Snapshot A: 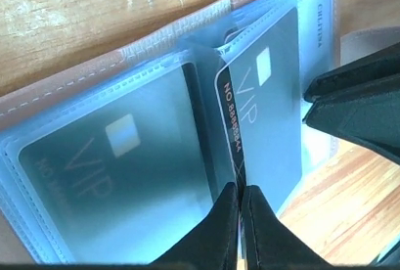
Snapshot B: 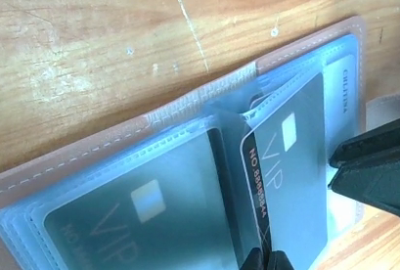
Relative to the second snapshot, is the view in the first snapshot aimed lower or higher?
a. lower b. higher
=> a
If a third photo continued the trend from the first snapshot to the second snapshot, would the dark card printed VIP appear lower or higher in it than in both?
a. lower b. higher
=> a
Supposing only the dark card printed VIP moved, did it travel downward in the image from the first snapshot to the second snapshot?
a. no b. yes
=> b
